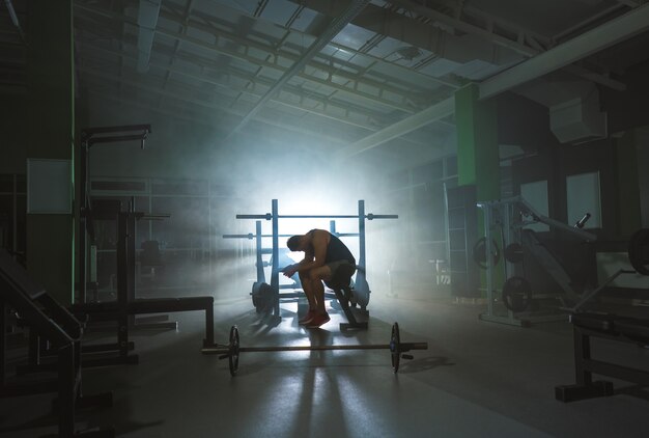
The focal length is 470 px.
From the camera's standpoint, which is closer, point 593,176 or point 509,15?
point 509,15

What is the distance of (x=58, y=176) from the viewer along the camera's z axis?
409cm

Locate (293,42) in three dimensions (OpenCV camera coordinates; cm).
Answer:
(-44, -257, 680)

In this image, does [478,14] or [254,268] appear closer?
[478,14]

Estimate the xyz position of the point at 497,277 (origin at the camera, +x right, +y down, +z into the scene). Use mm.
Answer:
(2435, 826, 6609)

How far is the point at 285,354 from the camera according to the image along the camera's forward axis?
3.48 meters

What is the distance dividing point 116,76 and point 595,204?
8737mm

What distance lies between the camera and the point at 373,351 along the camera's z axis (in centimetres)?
352

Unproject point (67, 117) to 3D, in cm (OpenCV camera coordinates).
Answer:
(-228, -90, 417)

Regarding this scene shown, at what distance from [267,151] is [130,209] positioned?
26.0 ft

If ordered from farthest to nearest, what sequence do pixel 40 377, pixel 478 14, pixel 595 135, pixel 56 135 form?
pixel 595 135, pixel 478 14, pixel 56 135, pixel 40 377

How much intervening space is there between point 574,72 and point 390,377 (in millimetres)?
5033

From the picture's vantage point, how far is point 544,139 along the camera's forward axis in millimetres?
7254

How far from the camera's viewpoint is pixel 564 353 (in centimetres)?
339

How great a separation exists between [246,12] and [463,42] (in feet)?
8.84

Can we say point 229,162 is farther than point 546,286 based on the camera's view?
Yes

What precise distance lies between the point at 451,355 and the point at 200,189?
8993 millimetres

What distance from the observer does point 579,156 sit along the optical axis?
700cm

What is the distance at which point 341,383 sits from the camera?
8.71ft

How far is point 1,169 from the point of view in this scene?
353 inches

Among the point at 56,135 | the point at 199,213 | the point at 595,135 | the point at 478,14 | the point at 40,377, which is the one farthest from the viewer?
the point at 199,213

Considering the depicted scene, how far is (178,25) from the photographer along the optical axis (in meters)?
7.05

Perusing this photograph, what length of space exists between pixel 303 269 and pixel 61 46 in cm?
296
